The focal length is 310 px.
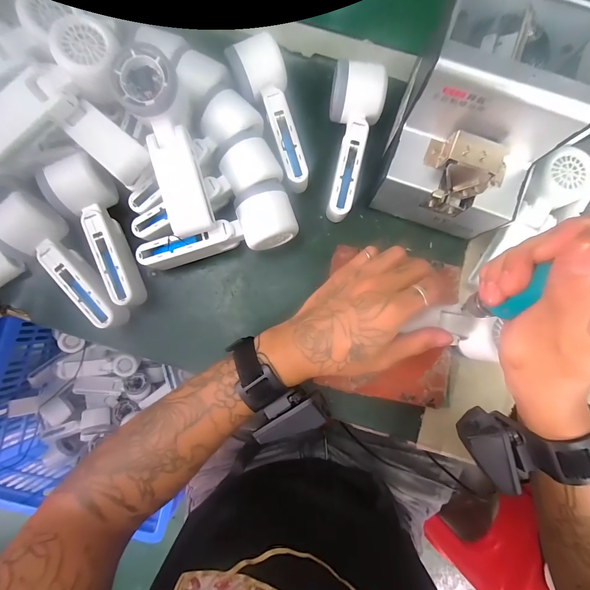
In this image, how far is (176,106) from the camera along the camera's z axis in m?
0.32

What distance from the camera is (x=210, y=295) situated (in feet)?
1.16

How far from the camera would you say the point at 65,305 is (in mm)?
319

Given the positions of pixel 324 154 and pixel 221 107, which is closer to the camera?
pixel 221 107

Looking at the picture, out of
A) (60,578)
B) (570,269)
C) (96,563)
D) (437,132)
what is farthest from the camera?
(437,132)

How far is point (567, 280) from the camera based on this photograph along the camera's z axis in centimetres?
15.6

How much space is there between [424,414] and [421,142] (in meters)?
0.28

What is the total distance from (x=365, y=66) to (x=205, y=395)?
0.36 metres

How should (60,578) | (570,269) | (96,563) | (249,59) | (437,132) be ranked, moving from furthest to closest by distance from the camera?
(249,59) → (437,132) → (96,563) → (60,578) → (570,269)

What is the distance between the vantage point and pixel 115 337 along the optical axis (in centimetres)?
32.6

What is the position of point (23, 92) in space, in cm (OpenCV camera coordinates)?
(-24.5, -18.2, 28.1)

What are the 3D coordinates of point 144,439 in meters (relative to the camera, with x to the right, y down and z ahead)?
(-0.127, 0.121, 0.261)

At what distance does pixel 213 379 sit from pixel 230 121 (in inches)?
10.03

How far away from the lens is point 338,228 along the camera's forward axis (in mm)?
363

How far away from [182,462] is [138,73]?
346mm

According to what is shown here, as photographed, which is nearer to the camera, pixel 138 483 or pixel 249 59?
pixel 138 483

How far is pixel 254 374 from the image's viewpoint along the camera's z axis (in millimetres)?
259

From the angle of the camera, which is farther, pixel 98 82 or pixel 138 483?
pixel 98 82

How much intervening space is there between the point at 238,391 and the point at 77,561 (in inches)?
6.26

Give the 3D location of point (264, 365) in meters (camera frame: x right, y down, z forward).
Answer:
(-0.026, 0.059, 0.262)

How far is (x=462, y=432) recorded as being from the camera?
9.70 inches

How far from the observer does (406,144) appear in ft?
0.94

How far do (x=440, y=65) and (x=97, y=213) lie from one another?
1.086 ft
